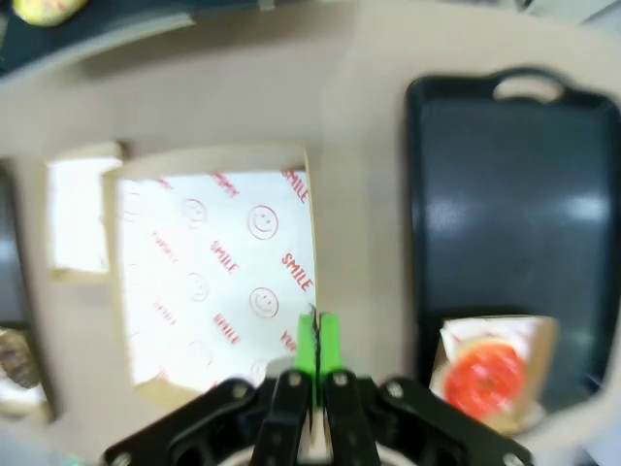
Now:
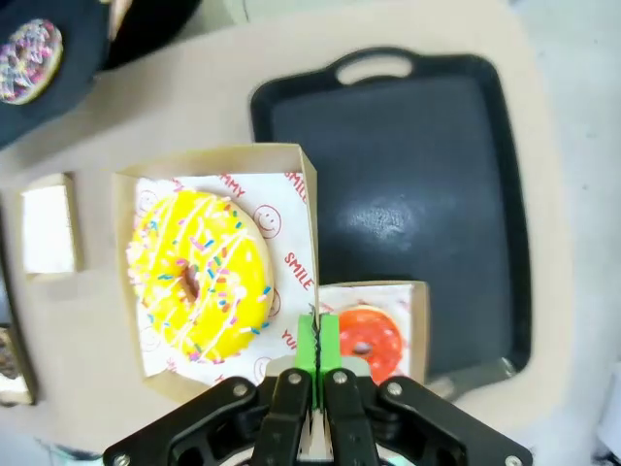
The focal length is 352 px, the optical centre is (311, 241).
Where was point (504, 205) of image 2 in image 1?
[608, 244]
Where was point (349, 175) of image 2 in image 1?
[492, 198]
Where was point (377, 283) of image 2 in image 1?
[509, 316]
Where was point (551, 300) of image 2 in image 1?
out of view
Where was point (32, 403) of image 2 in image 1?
[53, 415]
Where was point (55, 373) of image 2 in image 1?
[83, 385]
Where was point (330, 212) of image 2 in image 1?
[469, 235]
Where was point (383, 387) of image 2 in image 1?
on the gripper
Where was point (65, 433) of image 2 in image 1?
[89, 448]
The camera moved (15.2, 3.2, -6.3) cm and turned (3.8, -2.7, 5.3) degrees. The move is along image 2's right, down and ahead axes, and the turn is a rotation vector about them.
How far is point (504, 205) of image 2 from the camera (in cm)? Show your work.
Match in image 1: (608, 244)
Lens distortion: too large to triangulate
Depth ~ 36.5 cm
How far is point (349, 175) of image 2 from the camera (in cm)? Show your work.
Match in image 1: (492, 198)
Lens distortion: too large to triangulate
Depth ~ 37.9 cm
